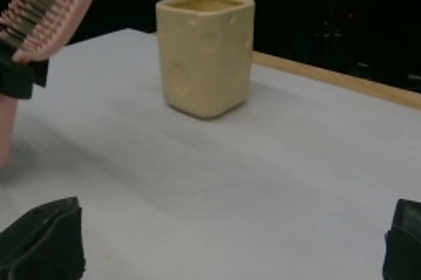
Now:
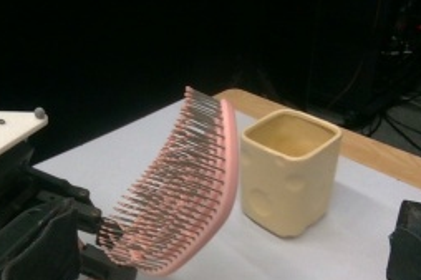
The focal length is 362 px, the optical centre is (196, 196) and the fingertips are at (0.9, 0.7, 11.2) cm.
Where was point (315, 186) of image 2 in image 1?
[232, 56]
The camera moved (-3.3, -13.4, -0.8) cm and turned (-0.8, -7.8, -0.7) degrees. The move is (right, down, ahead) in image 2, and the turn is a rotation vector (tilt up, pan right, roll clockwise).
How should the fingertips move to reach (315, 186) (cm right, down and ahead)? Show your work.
In image 1: (232, 56)
Lens distortion: small
Corrected for the turn = (232, 56) rotated by (0.8, 7.8, 0.7) degrees = (285, 48)
Disparity in y = 48 - 186 = -138 px
Pixels from centre = 48 - 196 = -148 px
Depth = (focal length * move down - pixels from centre * move ahead) / disparity = (362 * (-13.4) - (-148) * (-0.8)) / (-138) = (-4850.8 - 118.4) / (-138) = -4969.2 / (-138) = 36.0 cm
Right of the camera = (x - centre x) * depth / focal length = (315 - 196) * 36.0 / 362 = 11.8 cm
Down from the camera = (y - centre y) * depth / focal length = (186 - 196) * 36.0 / 362 = -1.0 cm
Offset = (right, down, depth) - fingertips = (11.8, -1.0, 36.0) - (0.9, 0.7, 11.2) = (10.9, -1.7, 24.8) cm
Between the fingers? no
